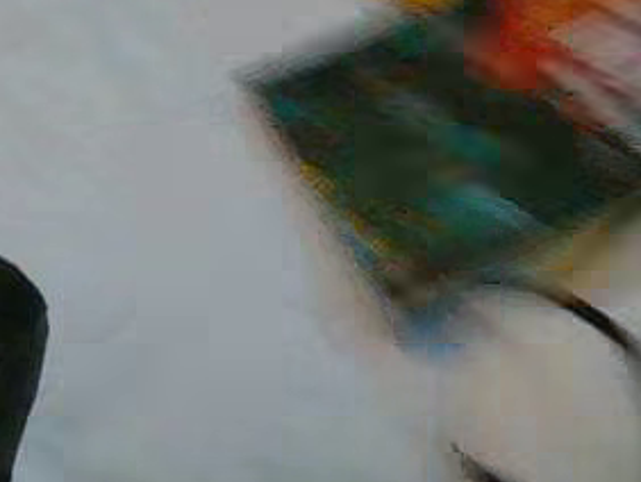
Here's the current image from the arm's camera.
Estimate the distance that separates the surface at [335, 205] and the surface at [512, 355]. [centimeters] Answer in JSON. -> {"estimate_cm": 8.7}
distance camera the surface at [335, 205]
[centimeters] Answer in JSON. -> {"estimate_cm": 33.7}
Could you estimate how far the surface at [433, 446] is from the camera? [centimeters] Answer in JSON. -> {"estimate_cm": 29.5}
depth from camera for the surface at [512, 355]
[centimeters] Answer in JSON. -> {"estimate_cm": 28.9}
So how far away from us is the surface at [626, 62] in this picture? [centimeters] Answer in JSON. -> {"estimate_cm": 35.1}
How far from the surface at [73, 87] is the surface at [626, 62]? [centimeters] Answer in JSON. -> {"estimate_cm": 23.4}
